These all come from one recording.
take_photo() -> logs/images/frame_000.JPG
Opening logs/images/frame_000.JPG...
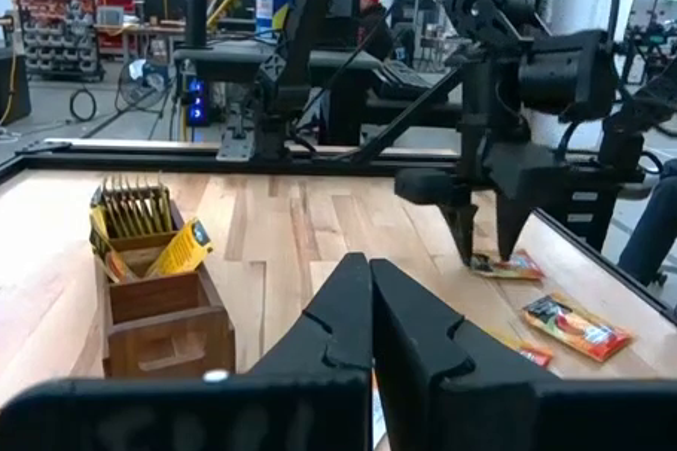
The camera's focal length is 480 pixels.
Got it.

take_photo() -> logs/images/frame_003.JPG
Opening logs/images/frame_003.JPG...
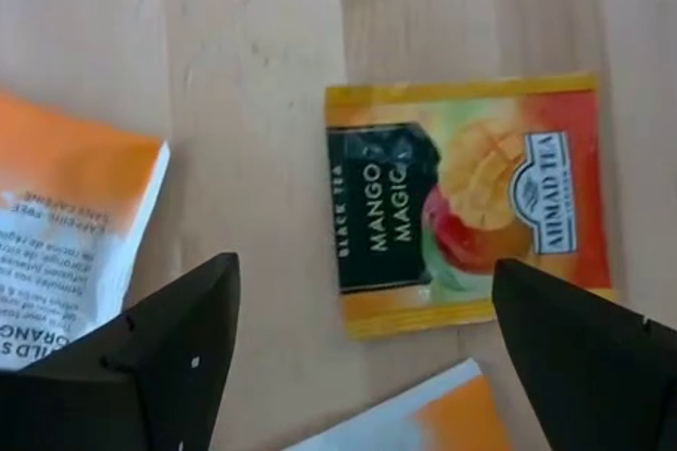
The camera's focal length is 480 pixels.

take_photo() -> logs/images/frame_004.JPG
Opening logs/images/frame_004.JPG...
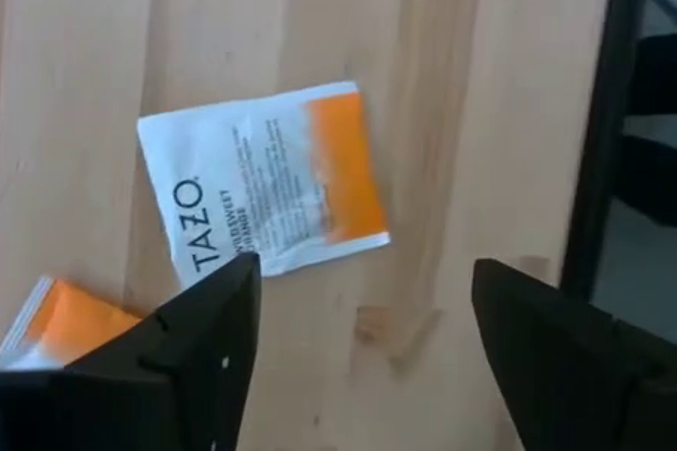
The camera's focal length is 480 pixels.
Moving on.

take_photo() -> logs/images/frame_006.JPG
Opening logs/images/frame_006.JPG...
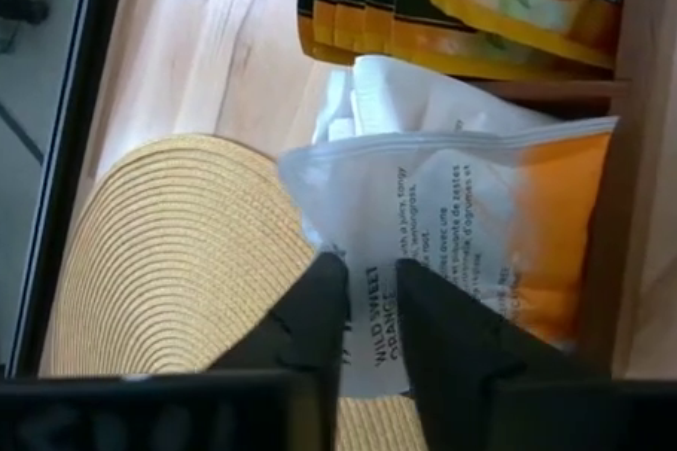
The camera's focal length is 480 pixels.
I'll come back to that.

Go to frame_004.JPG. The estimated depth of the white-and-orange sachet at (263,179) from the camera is 18.7 cm.
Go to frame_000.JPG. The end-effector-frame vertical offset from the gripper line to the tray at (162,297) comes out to 15.0 cm down.
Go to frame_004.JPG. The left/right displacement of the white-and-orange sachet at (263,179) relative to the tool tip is 3.6 cm left.
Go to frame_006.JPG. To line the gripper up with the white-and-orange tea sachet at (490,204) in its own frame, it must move 1.7 cm up.
